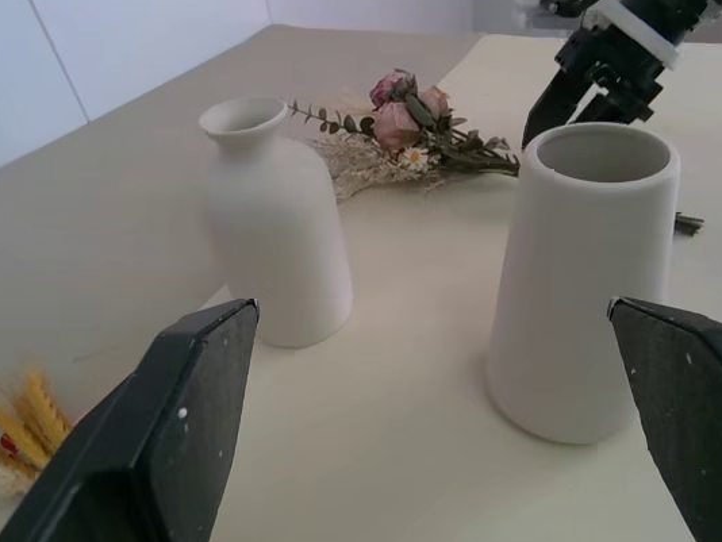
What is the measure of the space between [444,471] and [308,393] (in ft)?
0.309

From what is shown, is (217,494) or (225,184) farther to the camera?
(225,184)

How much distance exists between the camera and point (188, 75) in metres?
0.860

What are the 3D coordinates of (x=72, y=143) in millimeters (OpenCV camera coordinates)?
(-375, -166, 700)

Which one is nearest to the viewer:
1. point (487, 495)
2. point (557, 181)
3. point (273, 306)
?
point (557, 181)

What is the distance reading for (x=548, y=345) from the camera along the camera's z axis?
23.0 cm

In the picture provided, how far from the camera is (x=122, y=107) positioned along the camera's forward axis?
78.3 cm

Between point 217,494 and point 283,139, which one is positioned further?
point 283,139

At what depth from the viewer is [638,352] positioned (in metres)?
0.088

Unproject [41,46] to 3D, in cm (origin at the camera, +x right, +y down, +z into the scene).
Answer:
(-39.7, -28.0, 67.1)

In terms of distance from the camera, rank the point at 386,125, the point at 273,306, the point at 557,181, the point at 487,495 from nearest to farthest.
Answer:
1. the point at 557,181
2. the point at 487,495
3. the point at 273,306
4. the point at 386,125

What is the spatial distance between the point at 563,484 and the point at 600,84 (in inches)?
9.76

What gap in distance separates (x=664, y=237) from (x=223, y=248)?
221mm

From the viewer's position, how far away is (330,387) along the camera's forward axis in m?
0.318

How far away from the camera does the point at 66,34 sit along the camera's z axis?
69.4 cm

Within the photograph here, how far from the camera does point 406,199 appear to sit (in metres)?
0.464

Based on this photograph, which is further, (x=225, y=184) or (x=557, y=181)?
(x=225, y=184)

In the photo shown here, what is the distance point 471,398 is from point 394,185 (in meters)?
0.243

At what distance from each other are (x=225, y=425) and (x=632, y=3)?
0.352 meters

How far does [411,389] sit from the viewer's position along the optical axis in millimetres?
305

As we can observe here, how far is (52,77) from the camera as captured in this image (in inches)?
27.18

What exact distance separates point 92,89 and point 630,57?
2.263 ft

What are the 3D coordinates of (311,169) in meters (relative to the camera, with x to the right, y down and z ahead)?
(-0.027, -0.056, 0.295)
